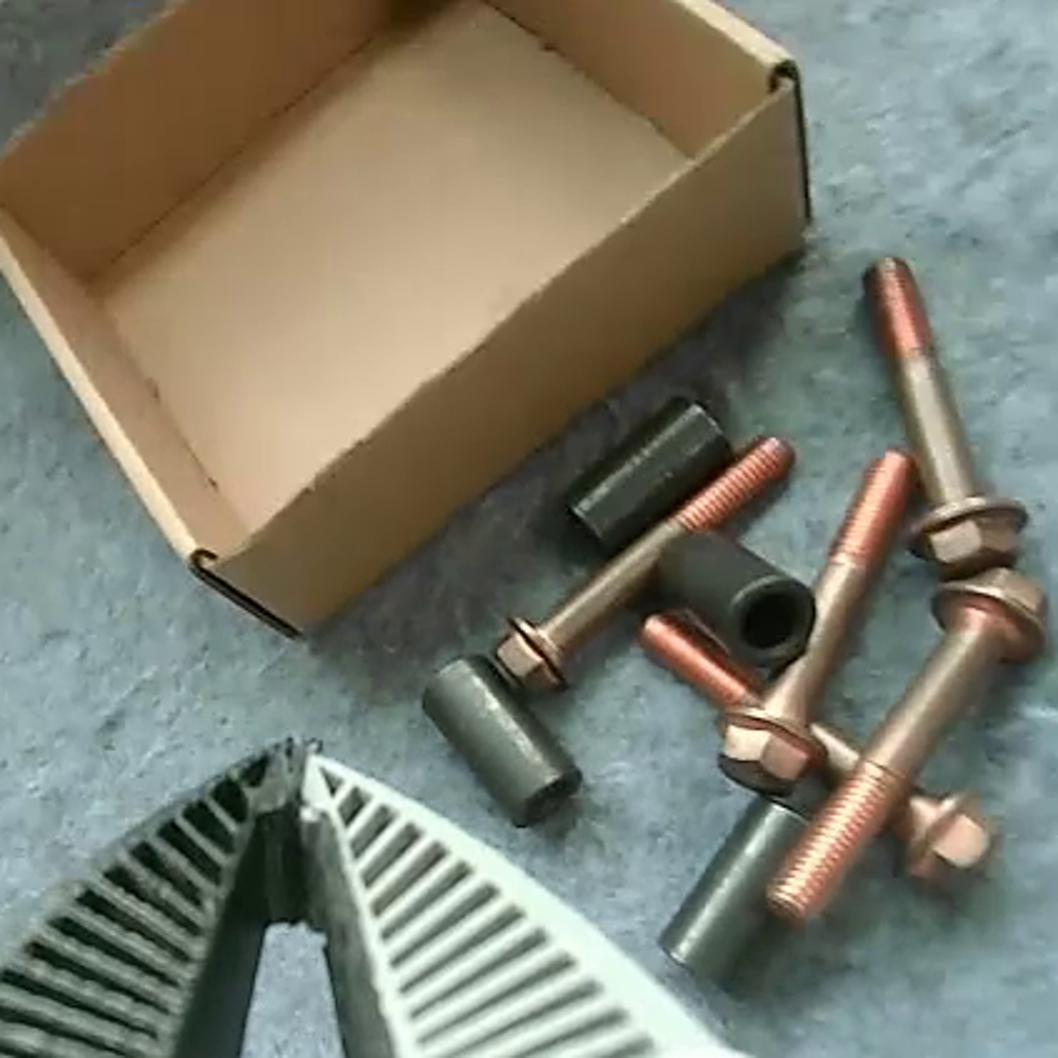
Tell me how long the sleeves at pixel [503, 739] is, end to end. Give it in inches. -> 1.4
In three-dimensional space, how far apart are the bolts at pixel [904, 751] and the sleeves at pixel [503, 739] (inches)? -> 2.9
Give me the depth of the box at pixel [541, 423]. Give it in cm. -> 25.5
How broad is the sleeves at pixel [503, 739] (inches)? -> 0.7
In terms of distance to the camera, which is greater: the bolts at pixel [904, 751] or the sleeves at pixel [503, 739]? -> sleeves
